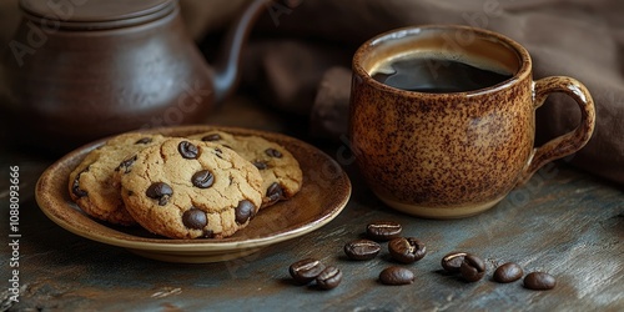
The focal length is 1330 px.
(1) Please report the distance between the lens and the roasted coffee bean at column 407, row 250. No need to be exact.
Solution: 62cm
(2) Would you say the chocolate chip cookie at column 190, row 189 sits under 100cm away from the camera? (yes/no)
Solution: yes
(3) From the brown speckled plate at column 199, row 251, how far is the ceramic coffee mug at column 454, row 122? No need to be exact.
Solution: 13cm
